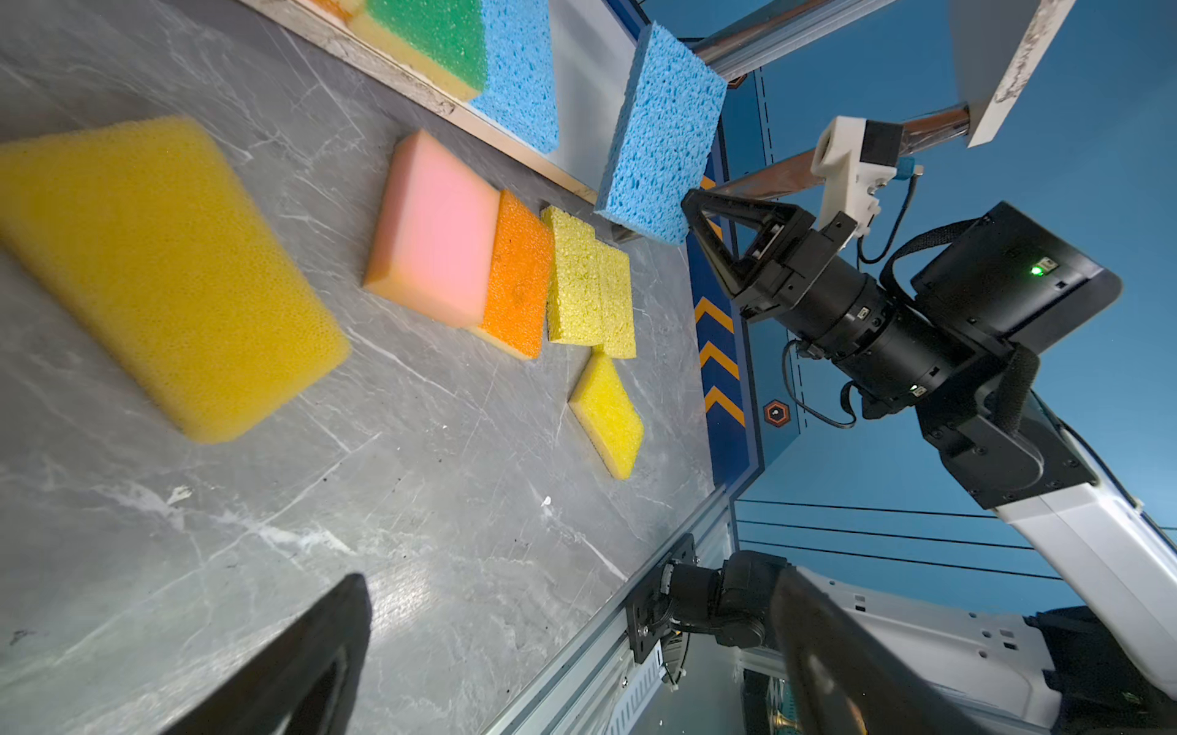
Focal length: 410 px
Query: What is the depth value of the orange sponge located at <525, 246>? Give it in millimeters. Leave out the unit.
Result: 342
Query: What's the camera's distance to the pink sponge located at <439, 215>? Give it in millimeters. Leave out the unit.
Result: 262
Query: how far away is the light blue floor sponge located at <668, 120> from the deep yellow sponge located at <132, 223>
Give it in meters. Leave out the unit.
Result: 0.291
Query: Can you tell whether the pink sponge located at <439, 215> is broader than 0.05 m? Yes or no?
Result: Yes
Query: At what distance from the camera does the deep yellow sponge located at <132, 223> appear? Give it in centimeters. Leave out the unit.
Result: 15.3
